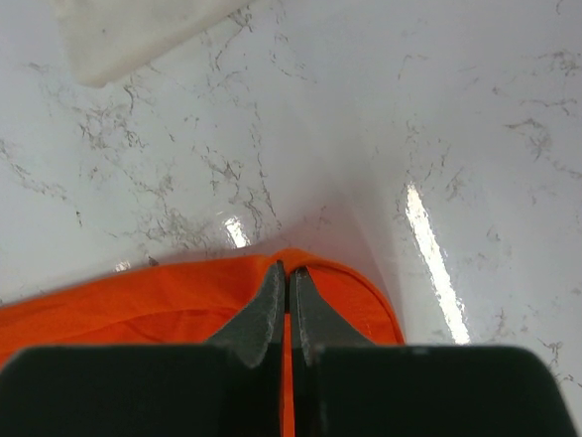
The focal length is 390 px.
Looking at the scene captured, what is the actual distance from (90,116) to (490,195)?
0.699 ft

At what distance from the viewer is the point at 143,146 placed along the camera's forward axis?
21.2 centimetres

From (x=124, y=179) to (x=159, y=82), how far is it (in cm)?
5.7

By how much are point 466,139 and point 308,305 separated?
122mm

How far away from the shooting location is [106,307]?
0.744 ft

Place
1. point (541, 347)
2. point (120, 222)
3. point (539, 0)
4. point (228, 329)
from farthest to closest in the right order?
point (120, 222), point (541, 347), point (539, 0), point (228, 329)

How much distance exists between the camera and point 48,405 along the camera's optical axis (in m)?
0.031

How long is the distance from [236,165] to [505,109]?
130 millimetres

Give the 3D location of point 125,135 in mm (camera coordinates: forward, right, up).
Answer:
(213, -91, 46)

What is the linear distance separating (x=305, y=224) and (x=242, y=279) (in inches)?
1.75

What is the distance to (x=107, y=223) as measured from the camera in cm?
22.8

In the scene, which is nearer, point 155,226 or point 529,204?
point 529,204

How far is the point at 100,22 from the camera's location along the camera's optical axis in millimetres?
188

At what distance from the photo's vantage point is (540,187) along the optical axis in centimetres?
17.5

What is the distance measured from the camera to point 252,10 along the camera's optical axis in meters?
0.185

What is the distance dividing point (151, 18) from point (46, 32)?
7.1cm

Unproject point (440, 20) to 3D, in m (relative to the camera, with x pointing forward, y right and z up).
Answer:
(0.169, 0.066, 0.087)

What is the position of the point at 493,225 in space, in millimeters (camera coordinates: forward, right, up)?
(183, 96, -4)

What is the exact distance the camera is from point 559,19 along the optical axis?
16.0 cm

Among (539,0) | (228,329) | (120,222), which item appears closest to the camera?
(228,329)

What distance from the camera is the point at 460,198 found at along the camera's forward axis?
18.3 centimetres

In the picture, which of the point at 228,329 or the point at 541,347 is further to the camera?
the point at 541,347

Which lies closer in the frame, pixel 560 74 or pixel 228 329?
pixel 228 329
